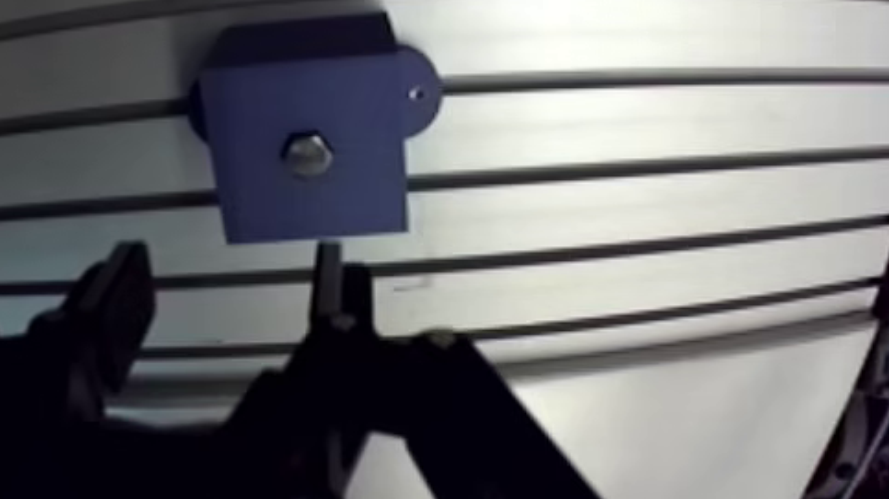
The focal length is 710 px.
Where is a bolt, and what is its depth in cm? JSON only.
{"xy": [306, 153], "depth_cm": 26.6}
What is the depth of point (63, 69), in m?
0.321
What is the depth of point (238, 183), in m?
0.272
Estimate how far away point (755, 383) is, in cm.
41.3
